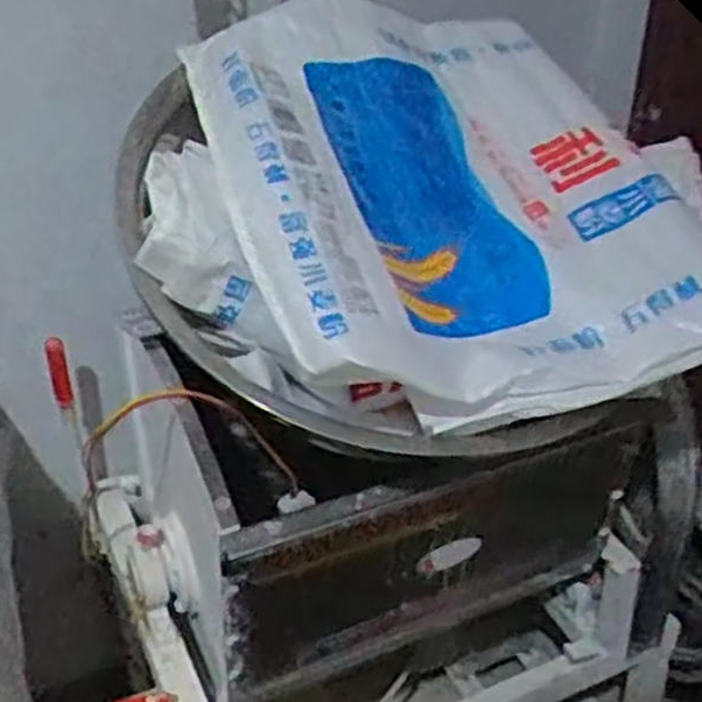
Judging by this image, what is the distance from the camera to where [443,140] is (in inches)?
39.10

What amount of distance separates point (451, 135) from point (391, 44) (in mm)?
144

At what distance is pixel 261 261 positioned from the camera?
0.786 metres

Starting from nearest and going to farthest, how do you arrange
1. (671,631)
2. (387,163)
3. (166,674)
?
(387,163), (166,674), (671,631)

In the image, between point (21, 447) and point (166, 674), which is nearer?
point (166, 674)

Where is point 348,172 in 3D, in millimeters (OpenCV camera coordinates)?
(-3, -176, 888)

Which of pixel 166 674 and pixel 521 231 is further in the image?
pixel 166 674

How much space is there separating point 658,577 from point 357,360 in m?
0.794

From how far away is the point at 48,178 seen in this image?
1.132 meters

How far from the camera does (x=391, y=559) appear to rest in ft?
3.237

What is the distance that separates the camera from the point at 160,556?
1098 mm

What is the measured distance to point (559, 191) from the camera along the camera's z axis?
92.1 centimetres

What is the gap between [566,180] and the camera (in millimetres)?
925

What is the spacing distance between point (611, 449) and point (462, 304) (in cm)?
36.1

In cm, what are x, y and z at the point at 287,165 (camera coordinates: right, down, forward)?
(-5.8, -17.0, 83.1)

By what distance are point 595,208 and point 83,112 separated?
24.37 inches

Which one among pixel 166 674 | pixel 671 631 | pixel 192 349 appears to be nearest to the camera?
pixel 192 349

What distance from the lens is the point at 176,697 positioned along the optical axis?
40.42 inches

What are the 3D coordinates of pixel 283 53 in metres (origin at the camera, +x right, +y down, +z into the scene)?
(-0.069, -0.307, 0.932)

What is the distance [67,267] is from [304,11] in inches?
18.65

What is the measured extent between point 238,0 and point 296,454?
569 mm

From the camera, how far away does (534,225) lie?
91.7 centimetres

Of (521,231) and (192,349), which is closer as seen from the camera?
(192,349)
